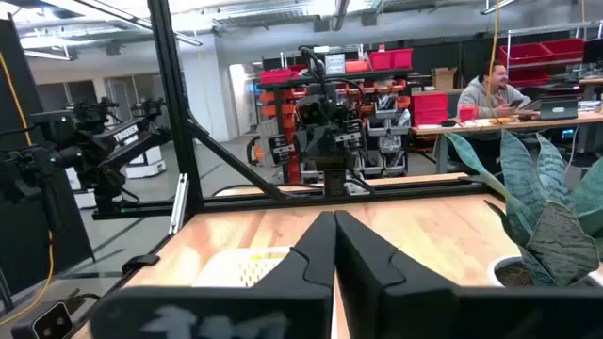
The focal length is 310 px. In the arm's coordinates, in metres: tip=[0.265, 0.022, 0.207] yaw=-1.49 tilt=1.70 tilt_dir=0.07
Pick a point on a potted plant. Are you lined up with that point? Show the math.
Potted plant: pixel (551, 220)
Going straight down, the gripper lands: below the picture
Gap right in the picture ≈ 0.173 m
Gap up in the picture ≈ 0.113 m
Picture right, in the arm's axes = (cos(yaw), sin(yaw)) = (cos(-1.49), sin(-1.49)) = (0.081, -0.997)
Picture up, in the arm's axes = (-sin(yaw), cos(yaw)) = (0.997, 0.081)
Move = gap right · picture right + gap up · picture up = 0.173 · (0.081, -0.997) + 0.113 · (0.997, 0.081) = (0.127, -0.163) m
Goal = tip + move = (0.265, 0.022) + (0.127, -0.163) = (0.392, -0.141) m
Distance to move = √(0.127² + (-0.163)²) = 0.207 m
Lined up (within 0.02 m)? 0.207 ≥ 0.02, so no
